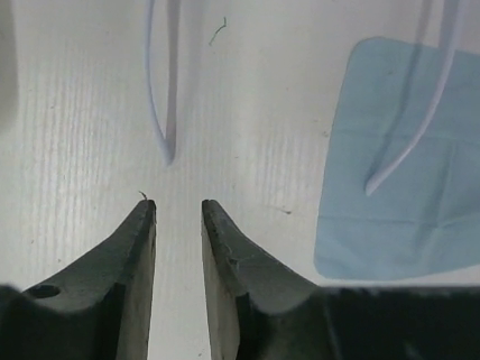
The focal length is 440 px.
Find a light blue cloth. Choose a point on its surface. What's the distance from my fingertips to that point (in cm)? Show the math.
Where the fingertips would meet: at (178, 208), depth: about 14.9 cm
Light blue cloth: at (461, 204), depth: about 24.8 cm
Forward = object depth - fingertip depth = 24.8 - 14.9 = 9.9 cm
Right of the fingertips: about 16.1 cm
Down from the fingertips: about 1.0 cm
Distance = sqrt(forward^2 + right^2 + down^2) = sqrt(9.9^2 + 16.1^2 + 1.0^2) = 18.9 cm
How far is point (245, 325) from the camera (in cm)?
5.7
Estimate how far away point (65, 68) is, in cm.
25.5
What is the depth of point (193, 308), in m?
0.275
